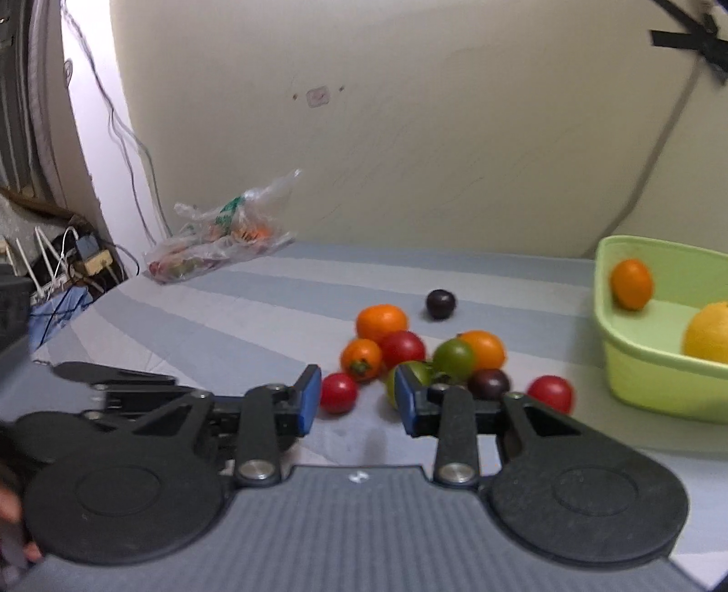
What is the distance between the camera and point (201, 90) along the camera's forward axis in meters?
0.473

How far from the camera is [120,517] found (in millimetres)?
34

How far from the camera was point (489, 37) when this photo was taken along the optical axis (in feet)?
0.835

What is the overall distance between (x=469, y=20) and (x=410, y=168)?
0.197 metres

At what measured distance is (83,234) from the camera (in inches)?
23.30

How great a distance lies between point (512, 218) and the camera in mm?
351

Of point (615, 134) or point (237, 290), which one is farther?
point (237, 290)

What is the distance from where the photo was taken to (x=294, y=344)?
27.8 cm

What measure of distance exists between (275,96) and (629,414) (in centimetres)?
52.9

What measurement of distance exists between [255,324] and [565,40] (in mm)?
432

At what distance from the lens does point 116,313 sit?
16.77 inches

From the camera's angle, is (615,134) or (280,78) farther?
(280,78)

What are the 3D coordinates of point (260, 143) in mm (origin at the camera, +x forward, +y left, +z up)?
(473, 153, 234)

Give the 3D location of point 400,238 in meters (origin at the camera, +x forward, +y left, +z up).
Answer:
(0.442, -0.056, 0.072)

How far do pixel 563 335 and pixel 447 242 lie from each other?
8.66 inches

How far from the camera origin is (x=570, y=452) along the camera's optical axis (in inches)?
2.07

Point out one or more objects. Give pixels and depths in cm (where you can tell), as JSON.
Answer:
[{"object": "clear plastic bag", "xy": [219, 237]}, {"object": "small red tomato", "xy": [338, 392], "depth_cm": 19.2}, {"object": "yellow fruit", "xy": [710, 330]}, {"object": "light green basket", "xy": [646, 378]}]

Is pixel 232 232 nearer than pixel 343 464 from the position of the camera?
No
